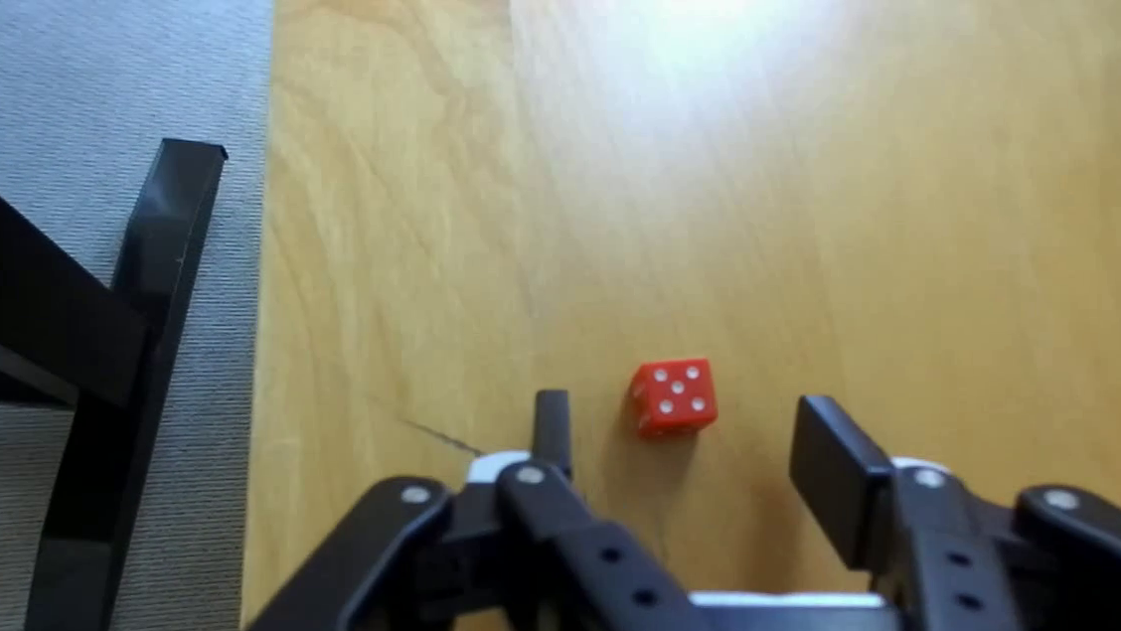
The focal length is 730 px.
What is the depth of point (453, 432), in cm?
17.4
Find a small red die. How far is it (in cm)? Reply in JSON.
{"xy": [674, 394], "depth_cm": 17.0}
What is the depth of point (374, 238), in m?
0.19
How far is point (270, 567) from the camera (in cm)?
16.1
